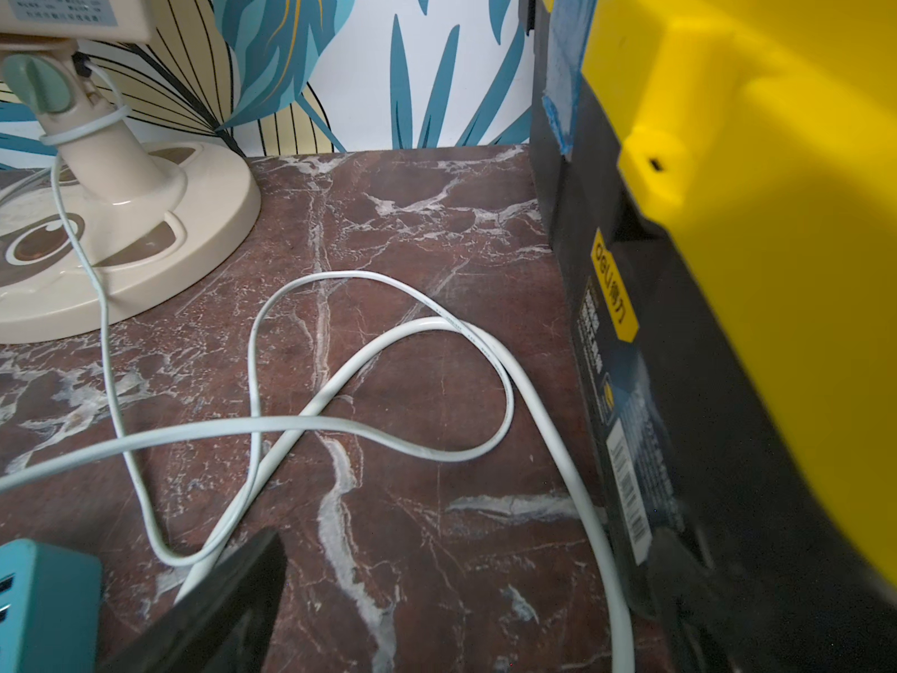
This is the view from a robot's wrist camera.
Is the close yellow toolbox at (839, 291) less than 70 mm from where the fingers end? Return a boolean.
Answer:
False
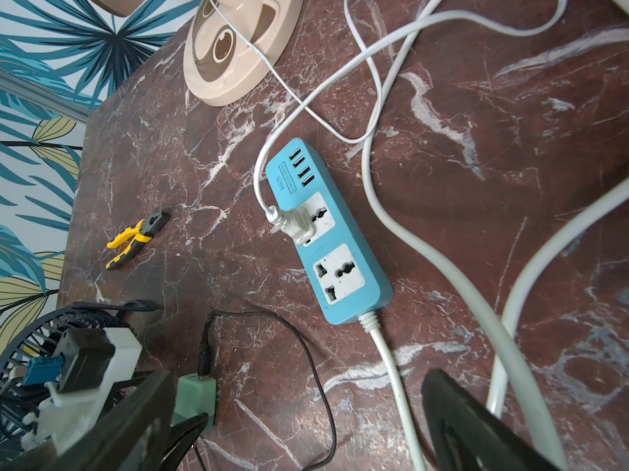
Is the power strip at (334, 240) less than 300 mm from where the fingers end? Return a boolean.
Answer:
True
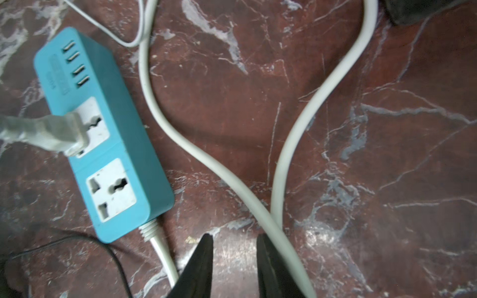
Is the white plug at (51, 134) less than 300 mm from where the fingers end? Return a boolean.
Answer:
True
